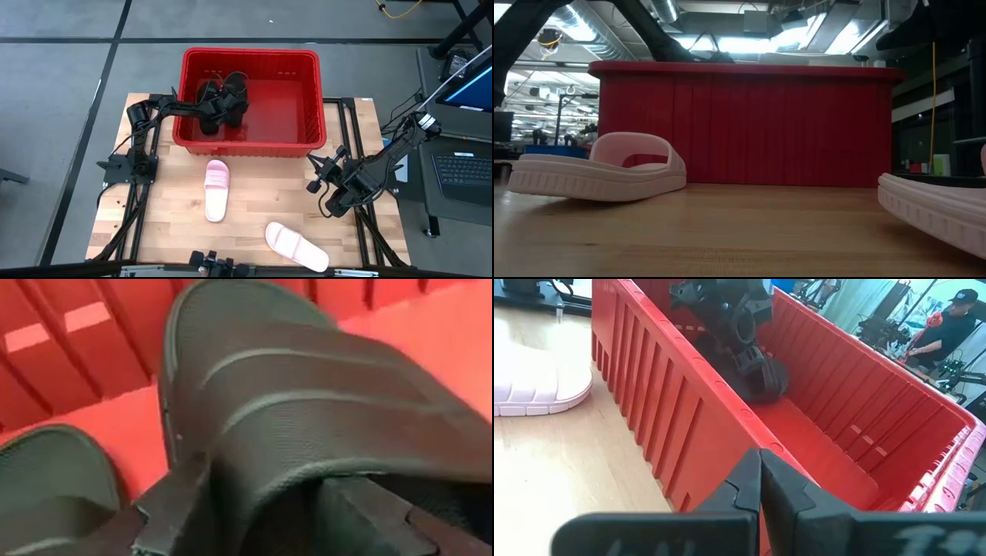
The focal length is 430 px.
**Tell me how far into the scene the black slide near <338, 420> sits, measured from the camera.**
0.103 m

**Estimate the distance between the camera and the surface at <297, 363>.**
0.123 m

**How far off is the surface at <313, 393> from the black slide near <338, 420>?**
0.011 m

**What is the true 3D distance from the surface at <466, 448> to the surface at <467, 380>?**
0.125 m

